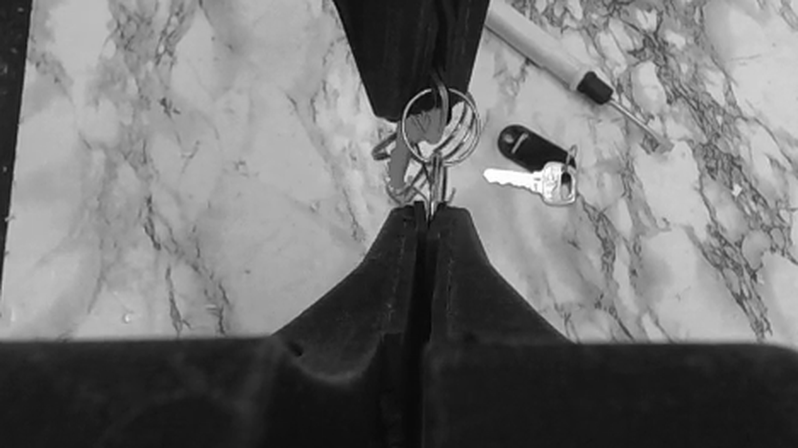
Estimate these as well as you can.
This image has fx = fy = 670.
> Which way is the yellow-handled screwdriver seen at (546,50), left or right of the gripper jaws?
Right, I think.
